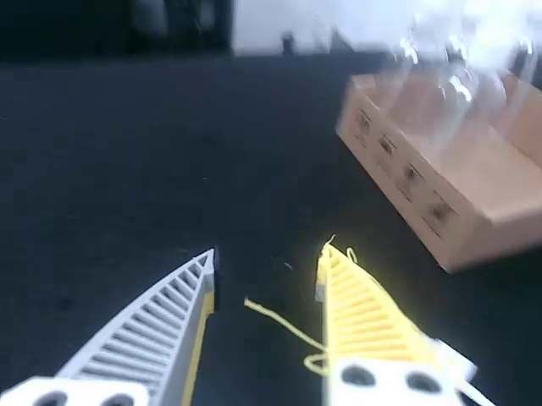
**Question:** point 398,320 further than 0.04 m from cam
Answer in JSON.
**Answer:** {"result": true}

